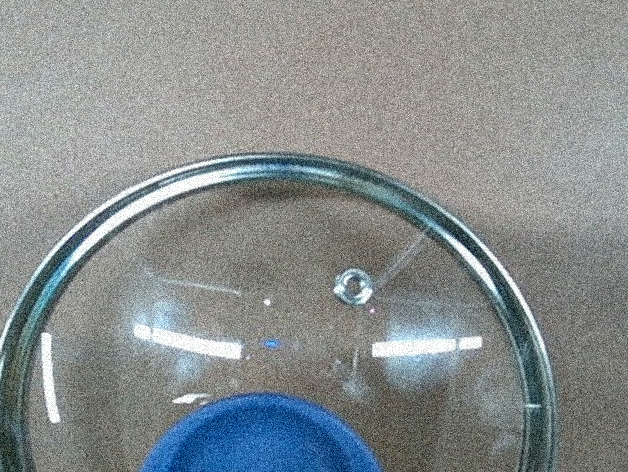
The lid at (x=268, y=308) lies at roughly 0.22 m from the camera.
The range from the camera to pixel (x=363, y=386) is 0.22 m.
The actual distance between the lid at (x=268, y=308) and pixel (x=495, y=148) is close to 0.10 m.
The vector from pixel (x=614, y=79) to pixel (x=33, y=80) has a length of 0.20 m.
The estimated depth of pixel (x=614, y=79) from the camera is 0.23 m.
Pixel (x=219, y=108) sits 0.22 m from the camera.
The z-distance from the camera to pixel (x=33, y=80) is 0.22 m.
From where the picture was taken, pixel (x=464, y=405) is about 0.22 m away.
